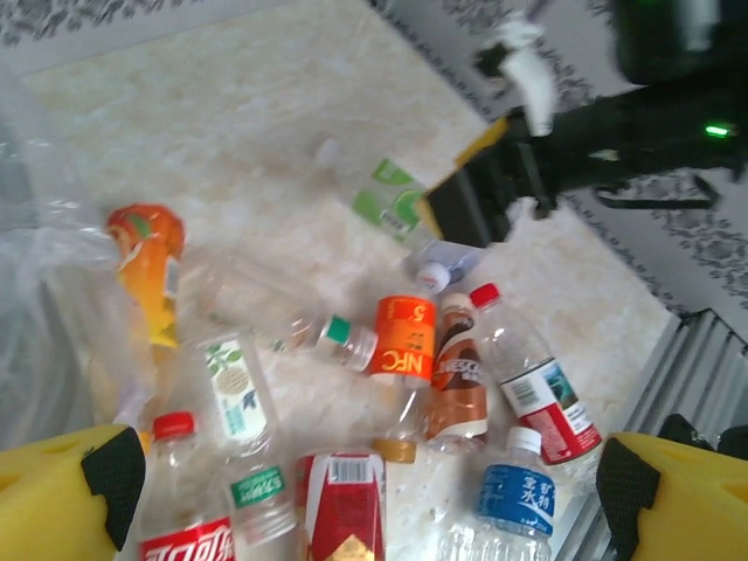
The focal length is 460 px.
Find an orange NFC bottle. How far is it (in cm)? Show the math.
Position in the image: (401, 365)
Edges: (392, 460), (407, 295)
Size in the image = sqrt((407 - 392)^2 + (460 - 295)^2) = 166 px
Physical size: about 14.8 cm
Distance from the camera = focal length * physical size / size in the image = 460 * 14.8 / 166 = 41.0 cm
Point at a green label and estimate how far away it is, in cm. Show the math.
Position in the image: (265, 484)
Edges: (233, 497), (282, 478)
Size in the image = sqrt((282 - 233)^2 + (497 - 478)^2) = 53 px
Physical size: about 3.8 cm
Distance from the camera = focal length * physical size / size in the image = 460 * 3.8 / 53 = 33.0 cm
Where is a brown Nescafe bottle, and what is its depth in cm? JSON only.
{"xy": [458, 409], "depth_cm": 41.3}
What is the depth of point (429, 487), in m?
0.431
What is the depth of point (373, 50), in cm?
67.4
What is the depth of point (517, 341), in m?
0.491
